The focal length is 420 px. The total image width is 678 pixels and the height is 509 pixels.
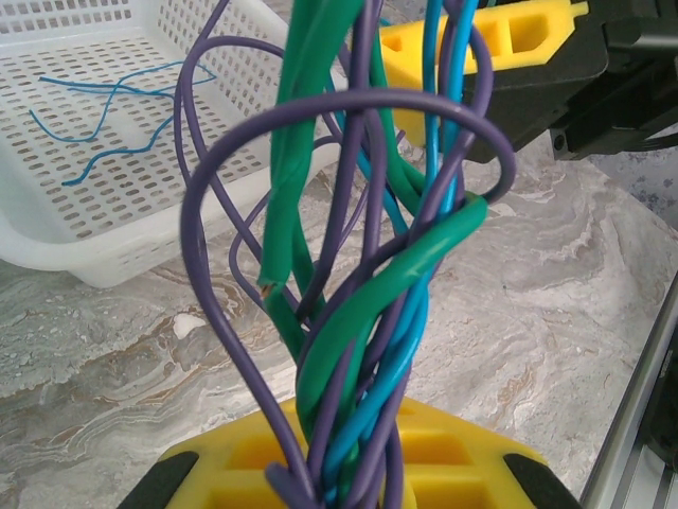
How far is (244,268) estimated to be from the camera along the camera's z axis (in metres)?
0.337

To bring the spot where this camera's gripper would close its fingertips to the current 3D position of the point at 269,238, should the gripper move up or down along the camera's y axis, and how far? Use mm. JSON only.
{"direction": "up", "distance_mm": 38}

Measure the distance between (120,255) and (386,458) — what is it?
18.9 centimetres

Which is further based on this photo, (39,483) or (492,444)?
(39,483)

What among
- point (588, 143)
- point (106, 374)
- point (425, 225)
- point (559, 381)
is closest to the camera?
point (425, 225)

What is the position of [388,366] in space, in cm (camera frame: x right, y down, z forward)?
(0.7, 1.7, 6.4)

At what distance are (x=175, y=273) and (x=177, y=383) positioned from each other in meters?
0.085

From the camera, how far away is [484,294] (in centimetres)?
39.9

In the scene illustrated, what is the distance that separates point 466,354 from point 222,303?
8.11 inches

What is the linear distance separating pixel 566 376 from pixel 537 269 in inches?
4.57

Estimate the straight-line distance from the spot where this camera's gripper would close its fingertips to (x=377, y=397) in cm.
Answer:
3.3

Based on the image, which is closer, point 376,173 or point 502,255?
point 376,173

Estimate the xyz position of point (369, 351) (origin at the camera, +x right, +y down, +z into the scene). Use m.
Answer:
(0.004, 0.015, 0.064)

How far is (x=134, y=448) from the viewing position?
248 mm

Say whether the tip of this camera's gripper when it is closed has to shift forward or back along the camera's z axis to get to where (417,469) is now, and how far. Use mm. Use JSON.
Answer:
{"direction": "back", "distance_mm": 33}

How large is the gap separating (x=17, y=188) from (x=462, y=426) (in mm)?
348

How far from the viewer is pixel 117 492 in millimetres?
234

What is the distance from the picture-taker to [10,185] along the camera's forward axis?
282 millimetres

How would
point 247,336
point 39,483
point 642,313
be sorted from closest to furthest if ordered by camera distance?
point 39,483, point 247,336, point 642,313

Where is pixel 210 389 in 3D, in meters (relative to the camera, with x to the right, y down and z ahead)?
(-0.090, 0.090, 0.279)

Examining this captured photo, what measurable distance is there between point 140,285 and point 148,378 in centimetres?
7.0

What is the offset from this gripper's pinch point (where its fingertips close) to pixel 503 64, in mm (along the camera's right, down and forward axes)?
(42, -87, 19)

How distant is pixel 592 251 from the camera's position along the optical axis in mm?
485

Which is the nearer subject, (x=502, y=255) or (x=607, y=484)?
(x=607, y=484)

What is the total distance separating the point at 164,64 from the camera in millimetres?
433

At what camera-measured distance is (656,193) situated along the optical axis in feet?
2.041

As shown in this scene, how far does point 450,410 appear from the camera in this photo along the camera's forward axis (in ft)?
1.056
